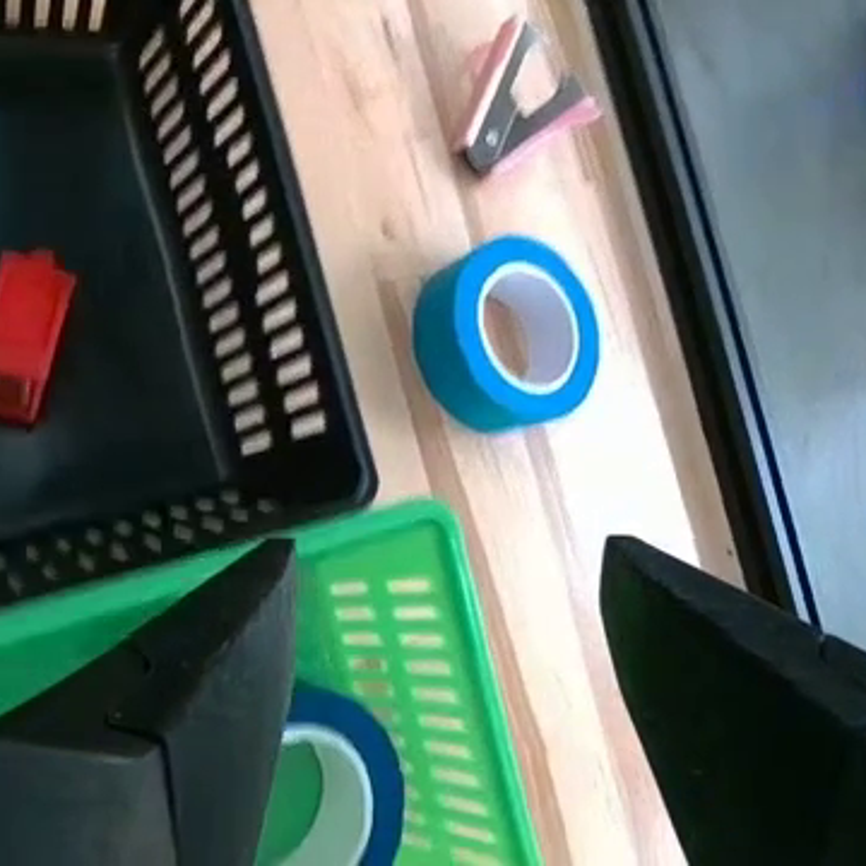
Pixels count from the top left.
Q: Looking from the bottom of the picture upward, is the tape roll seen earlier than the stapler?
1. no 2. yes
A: 2.
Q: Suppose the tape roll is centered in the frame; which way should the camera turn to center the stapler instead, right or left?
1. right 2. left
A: 1.
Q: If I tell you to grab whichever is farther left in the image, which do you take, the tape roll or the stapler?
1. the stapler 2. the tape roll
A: 2.
